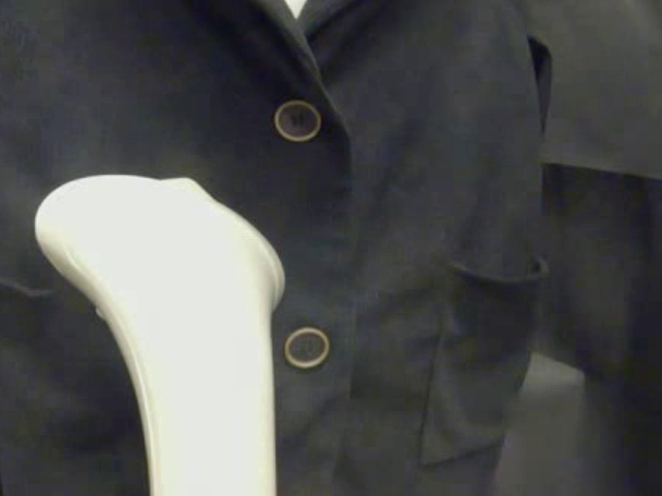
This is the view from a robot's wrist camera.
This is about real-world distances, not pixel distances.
[INFO] point column 197, row 26 to point column 556, row 341 dist: 84.9 cm
[INFO] which farther point column 454, row 213 or point column 556, row 341: point column 556, row 341
[INFO] viewer distance to point column 390, row 282: 25.5 cm
[INFO] point column 408, row 410 distance from lens: 26.6 cm
[INFO] nearest to cam (point column 189, row 76|point column 349, row 332): point column 189, row 76
[INFO] depth at point column 197, row 26: 19.3 cm
